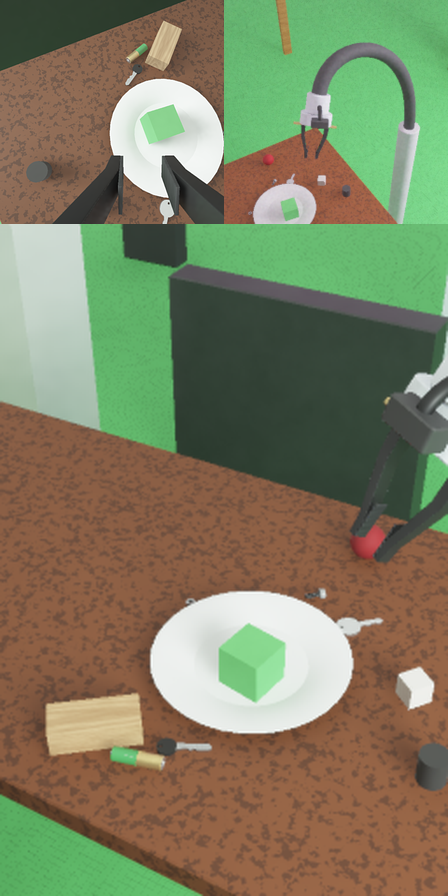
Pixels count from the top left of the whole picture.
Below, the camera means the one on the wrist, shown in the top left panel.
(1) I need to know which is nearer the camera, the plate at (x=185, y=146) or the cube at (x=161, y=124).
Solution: The cube is closer to the camera.
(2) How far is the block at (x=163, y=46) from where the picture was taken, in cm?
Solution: Its depth is about 36.4 centimetres.
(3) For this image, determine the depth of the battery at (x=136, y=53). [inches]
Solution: The camera is 14.5 inches from the battery at (x=136, y=53).
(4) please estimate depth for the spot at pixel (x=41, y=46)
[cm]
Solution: 75.0 centimetres, roughly.
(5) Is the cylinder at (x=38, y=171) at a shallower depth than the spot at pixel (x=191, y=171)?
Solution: Yes
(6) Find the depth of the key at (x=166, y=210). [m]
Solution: 0.308 metres.
